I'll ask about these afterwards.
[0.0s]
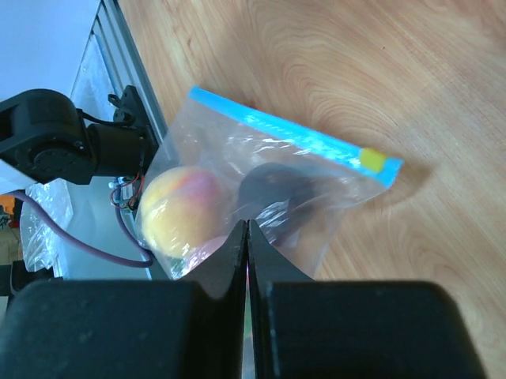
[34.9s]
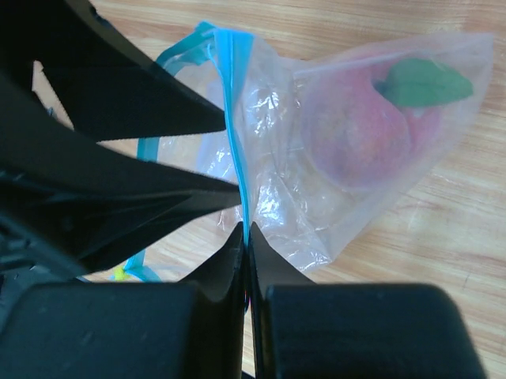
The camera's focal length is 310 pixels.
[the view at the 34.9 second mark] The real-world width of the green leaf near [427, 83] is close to 30mm.
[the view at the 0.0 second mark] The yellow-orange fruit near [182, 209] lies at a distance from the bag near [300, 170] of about 94mm.
